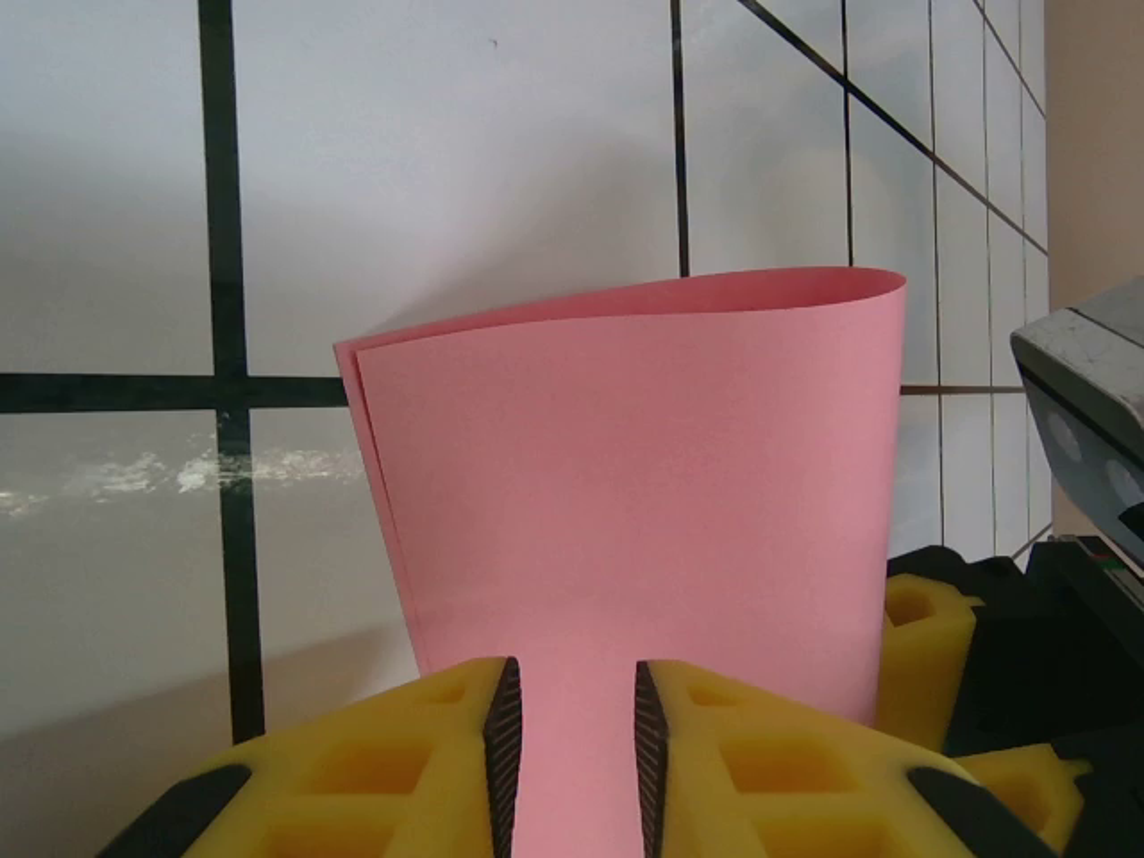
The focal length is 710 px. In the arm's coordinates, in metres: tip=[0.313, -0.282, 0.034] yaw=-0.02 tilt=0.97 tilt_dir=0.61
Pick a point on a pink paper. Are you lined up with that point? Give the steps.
Pink paper: at (637, 472)
Going straight down, the gripper lands at: (472, 661)
Error right in the picture ≈ 0.013 m
Error up in the picture ≈ 0.029 m
Picture right, in the arm's axes = (cos(yaw), sin(yaw)) = (cos(-0.02), sin(-0.02)) = (1.000, -0.020)
Picture up, in the arm's axes = (-sin(yaw), cos(yaw)) = (0.020, 1.000)
Move = error right * picture right + error up * picture up = 0.013 * (1.000, -0.020) + 0.029 * (0.020, 1.000) = (0.014, 0.029) m
Goal = tip + move = (0.313, -0.282) + (0.014, 0.029) = (0.327, -0.253) m
Length of the move = sqrt(0.014^2 + 0.029^2) = 0.032 m
Lined up (within 0.02 m)? 0.032 >= 0.02, so no
